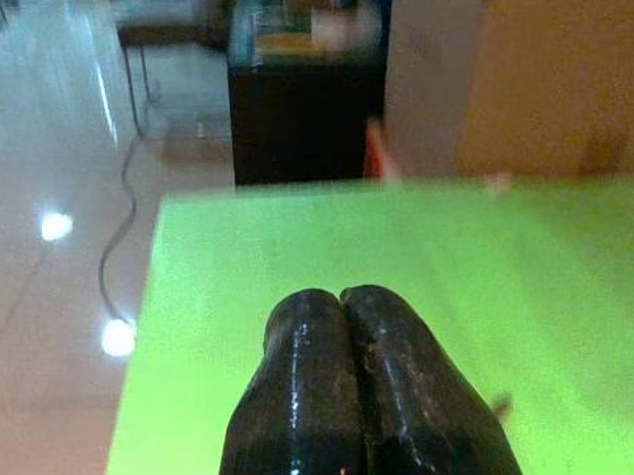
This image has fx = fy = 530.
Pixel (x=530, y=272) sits 42 centimeters from the camera.
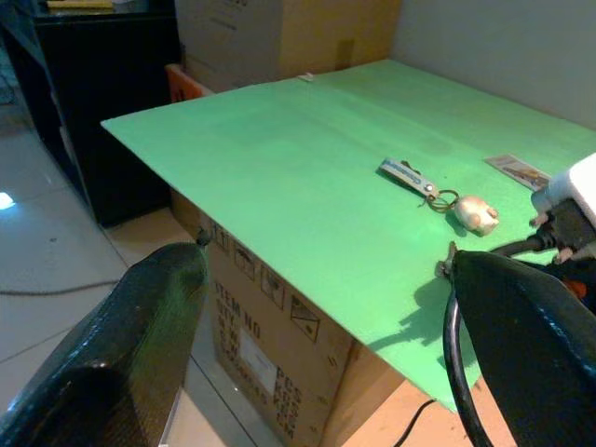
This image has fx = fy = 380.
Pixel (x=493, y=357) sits 8 centimeters from the camera.
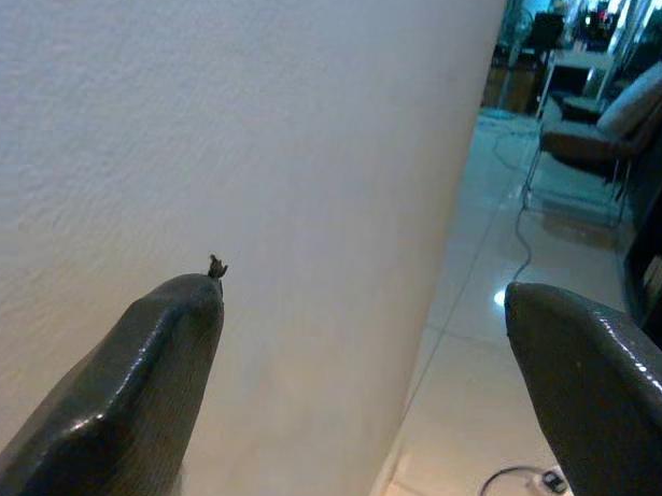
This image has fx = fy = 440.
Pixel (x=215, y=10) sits 15 centimeters from the camera.
